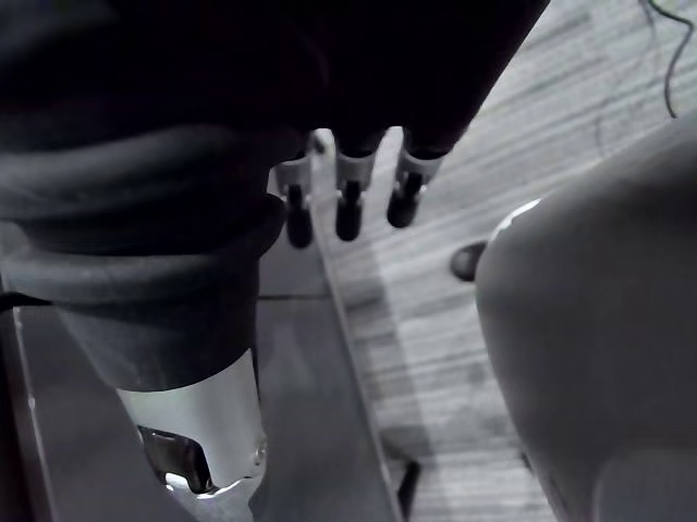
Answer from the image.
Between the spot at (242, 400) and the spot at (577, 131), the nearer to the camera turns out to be the spot at (242, 400).
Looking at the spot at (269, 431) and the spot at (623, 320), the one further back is the spot at (269, 431).
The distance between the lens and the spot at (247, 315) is 6.8 cm.
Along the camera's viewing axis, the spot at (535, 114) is 49.4 cm out.
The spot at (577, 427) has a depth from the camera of 12.7 cm.
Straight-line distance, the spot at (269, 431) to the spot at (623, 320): 23.3 cm.
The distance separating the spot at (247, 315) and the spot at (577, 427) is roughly 13.6 cm.
